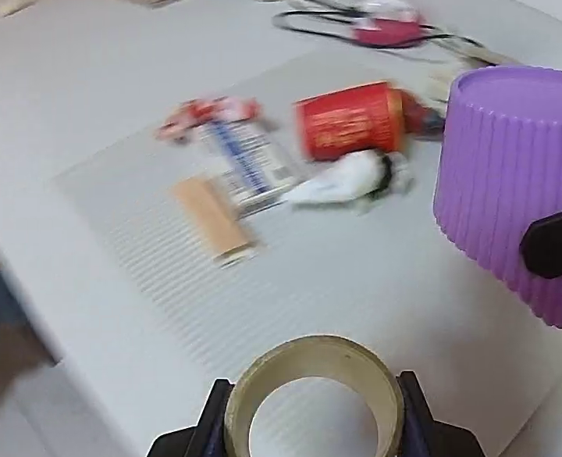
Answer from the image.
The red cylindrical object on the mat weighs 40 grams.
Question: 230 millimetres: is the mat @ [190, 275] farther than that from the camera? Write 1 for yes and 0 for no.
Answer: 1

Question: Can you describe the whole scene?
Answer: A gripper holds a tan ring over a white table, with a ridged purple object close by on the right. Further back, a blurry group of small items lies on a pale mat, including a red cylinder, a white item and a tan block-like piece. A dark cable and a pink and white object are at the far side.

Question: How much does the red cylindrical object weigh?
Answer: The red cylindrical object weighs 40 grams.

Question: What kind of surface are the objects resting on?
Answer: A white tabletop with a pale mat

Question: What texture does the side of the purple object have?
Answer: Vertical ridges

